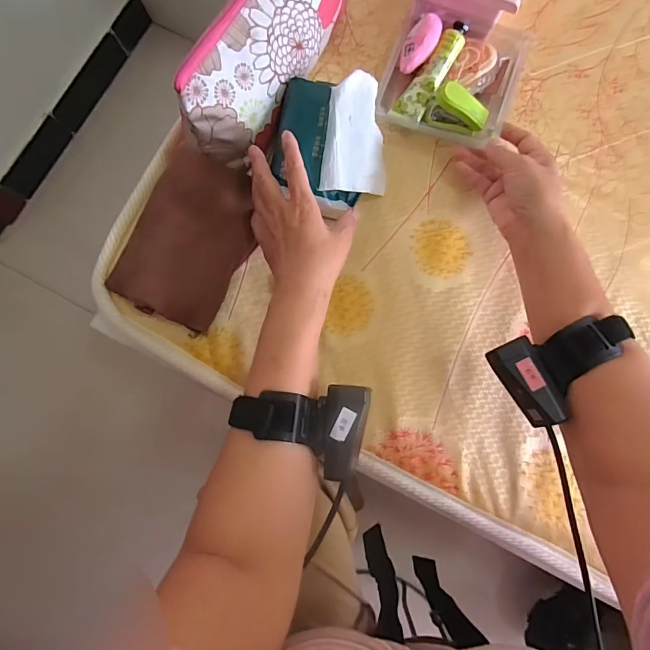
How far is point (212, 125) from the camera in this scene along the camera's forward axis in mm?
368

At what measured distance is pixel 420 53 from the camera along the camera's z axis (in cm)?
40.7

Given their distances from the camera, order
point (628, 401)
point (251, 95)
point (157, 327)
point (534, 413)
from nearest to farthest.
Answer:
point (628, 401)
point (534, 413)
point (251, 95)
point (157, 327)

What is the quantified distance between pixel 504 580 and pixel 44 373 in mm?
1117

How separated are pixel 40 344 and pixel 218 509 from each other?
0.91 m

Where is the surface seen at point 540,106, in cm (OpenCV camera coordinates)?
(24.0, -24.5, 44.1)

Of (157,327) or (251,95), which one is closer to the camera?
(251,95)

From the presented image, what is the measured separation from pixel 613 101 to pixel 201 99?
0.44 meters

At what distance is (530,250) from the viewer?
14.03 inches

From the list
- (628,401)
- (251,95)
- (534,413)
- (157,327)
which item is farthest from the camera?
(157,327)

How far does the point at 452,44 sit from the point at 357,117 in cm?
13.8

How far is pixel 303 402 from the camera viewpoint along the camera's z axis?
0.33m

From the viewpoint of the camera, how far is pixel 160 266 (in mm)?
381

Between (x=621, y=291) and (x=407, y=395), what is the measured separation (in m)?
0.25

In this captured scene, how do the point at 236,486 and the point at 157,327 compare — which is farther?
the point at 157,327

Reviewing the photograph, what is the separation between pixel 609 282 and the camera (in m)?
0.42

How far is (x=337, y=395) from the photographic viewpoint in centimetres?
33.0

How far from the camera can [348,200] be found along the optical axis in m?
0.41

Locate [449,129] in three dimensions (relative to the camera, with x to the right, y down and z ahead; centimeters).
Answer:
(13.7, -21.7, 44.0)

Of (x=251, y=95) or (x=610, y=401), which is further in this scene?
(x=251, y=95)

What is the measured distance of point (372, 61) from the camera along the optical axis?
17.68 inches

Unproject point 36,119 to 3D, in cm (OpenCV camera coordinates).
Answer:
(-54.7, -39.6, 78.6)

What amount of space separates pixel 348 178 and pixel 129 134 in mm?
799
